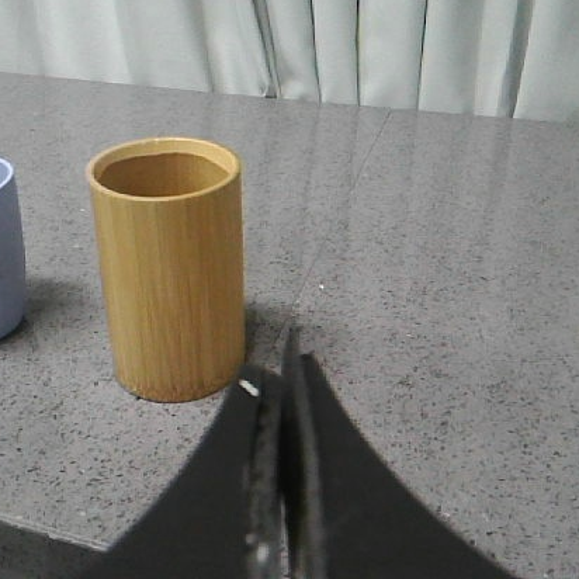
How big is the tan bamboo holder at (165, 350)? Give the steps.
Actual span ≈ 15.0 cm
Opposite edges: (161, 138), (176, 400)
Span in the image = √((176 − 161)² + (400 − 138)²) = 262 px
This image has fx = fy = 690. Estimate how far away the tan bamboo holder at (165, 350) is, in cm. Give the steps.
Distance from the camera = focal length × actual span ÷ span in the image = 690 × 15.0 ÷ 262 = 39.5 cm
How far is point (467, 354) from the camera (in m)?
0.426
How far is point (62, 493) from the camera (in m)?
0.339
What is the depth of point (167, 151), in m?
0.401
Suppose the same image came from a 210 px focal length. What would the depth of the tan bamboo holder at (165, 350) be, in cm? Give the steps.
Distance from the camera = focal length × actual span ÷ span in the image = 210 × 15.0 ÷ 262 = 12.0 cm
